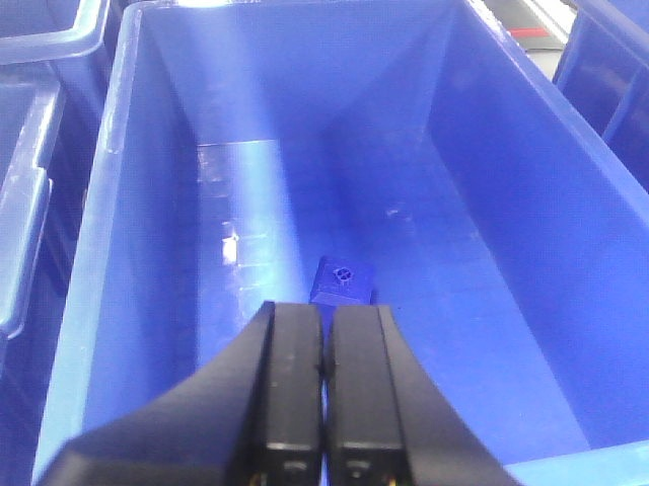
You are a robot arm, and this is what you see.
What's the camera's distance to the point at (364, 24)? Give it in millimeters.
Somewhere near 521 millimeters.

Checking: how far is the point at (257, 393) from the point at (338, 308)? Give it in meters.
0.037 meters

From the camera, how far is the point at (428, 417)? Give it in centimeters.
The point at (428, 417) sits about 7.6 centimeters away.

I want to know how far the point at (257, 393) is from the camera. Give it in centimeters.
Around 8.3 centimeters.

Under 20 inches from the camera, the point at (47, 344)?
Yes

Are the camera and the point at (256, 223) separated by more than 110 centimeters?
No

